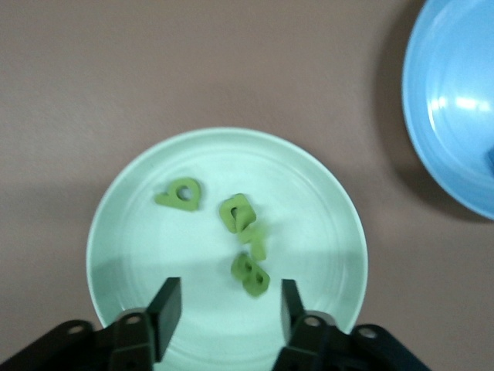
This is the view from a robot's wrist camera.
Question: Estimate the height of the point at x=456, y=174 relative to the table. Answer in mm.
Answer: roughly 21 mm

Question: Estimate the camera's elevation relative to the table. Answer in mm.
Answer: roughly 229 mm

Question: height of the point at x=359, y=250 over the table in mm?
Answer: roughly 29 mm

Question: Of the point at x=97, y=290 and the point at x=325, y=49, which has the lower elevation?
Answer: the point at x=325, y=49

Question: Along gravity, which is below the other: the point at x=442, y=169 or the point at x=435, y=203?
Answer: the point at x=435, y=203

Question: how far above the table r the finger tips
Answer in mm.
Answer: roughly 72 mm

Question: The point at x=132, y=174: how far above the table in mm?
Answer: roughly 21 mm

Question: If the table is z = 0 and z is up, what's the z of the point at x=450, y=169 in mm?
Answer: roughly 21 mm

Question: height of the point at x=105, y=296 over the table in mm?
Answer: roughly 22 mm

